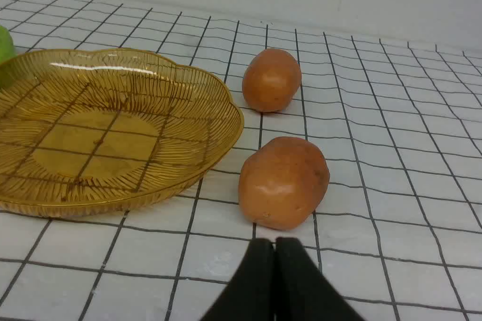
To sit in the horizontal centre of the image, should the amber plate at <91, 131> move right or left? right
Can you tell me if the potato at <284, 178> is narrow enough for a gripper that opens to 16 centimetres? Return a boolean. true
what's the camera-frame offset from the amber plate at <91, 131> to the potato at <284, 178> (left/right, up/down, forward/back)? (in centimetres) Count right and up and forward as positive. (17.4, -3.9, -10.3)
